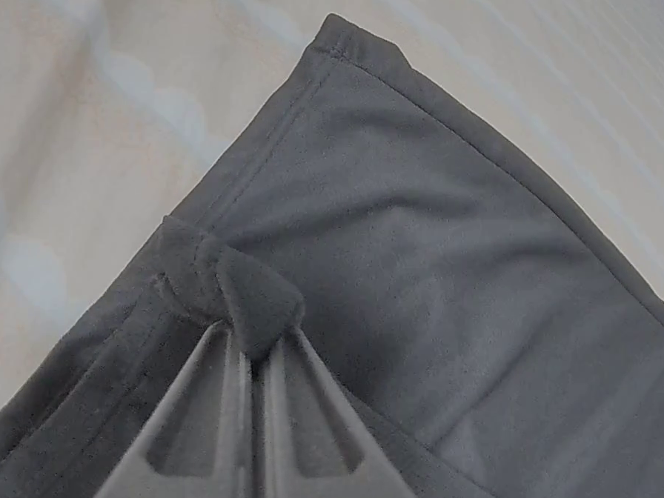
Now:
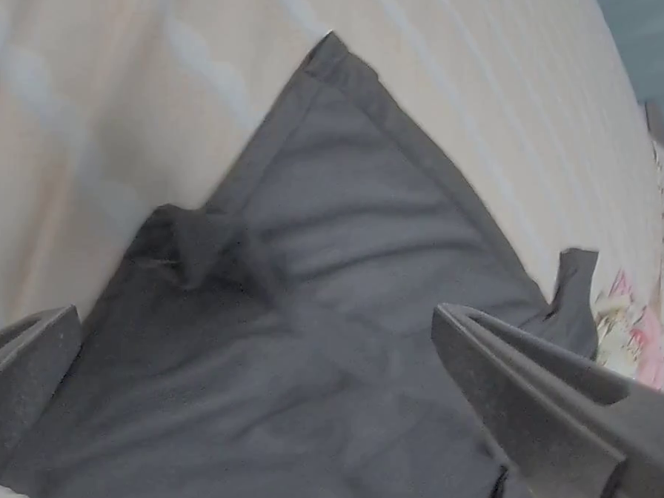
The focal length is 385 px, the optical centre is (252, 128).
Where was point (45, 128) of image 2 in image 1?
out of view
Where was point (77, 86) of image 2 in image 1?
out of view
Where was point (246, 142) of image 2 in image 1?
[205, 181]
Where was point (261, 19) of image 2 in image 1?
[223, 37]
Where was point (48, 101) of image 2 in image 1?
out of view
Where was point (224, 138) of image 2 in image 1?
[172, 178]
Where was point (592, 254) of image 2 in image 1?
out of view
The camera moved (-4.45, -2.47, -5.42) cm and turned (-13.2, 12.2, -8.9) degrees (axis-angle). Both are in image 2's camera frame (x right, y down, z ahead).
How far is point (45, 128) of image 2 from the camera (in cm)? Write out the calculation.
Match in image 1: out of view, so can't triangulate
Depth ≈ 14.5 cm
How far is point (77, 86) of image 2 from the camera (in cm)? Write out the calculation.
Match in image 1: out of view, so can't triangulate
Depth ≈ 15.5 cm
